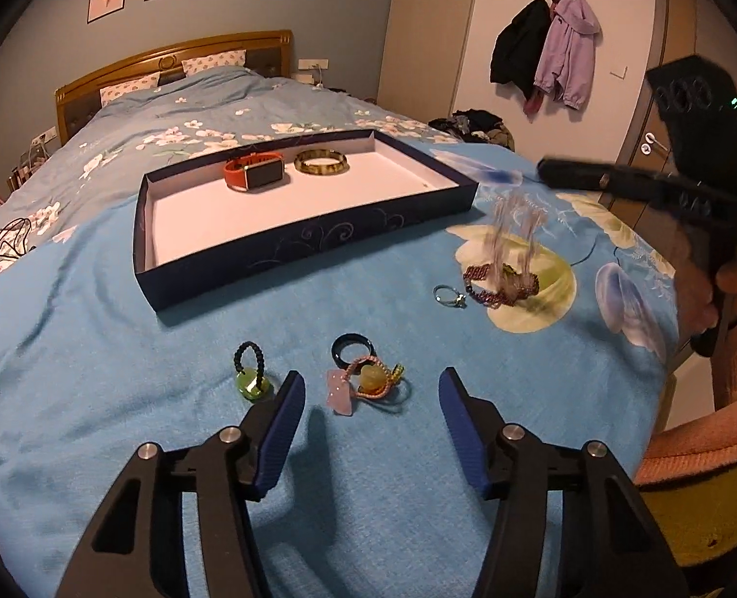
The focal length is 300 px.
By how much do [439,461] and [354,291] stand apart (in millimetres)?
112

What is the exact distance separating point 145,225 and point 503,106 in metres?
1.934

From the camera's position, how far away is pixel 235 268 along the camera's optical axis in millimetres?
175

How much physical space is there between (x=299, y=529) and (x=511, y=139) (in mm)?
1930

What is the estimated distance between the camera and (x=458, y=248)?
0.235 metres

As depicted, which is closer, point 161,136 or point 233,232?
point 233,232

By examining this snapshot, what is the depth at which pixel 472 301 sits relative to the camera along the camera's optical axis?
194 mm

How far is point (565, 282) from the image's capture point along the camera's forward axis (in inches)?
8.81

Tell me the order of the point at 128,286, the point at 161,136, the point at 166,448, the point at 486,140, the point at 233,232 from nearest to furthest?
the point at 166,448 < the point at 128,286 < the point at 233,232 < the point at 161,136 < the point at 486,140

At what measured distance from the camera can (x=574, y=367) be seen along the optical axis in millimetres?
162

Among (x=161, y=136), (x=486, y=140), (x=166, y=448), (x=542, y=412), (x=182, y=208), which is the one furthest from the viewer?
(x=486, y=140)

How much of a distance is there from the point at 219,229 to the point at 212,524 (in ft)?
0.735

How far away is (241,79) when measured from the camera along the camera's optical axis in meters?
1.304

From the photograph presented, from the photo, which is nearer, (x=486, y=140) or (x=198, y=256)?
(x=198, y=256)

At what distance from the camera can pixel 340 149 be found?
0.351m

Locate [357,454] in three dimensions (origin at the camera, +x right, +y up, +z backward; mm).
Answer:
(-5, -68, -119)

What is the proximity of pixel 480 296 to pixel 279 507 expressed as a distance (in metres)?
0.176

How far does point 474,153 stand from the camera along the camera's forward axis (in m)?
0.449

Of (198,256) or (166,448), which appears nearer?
(166,448)

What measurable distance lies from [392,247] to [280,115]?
0.954 metres

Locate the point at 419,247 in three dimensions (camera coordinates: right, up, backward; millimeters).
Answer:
(40, 40, -230)

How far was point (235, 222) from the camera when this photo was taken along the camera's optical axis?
0.748ft

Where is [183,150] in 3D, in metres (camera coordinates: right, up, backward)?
(-0.369, 0.295, -0.457)
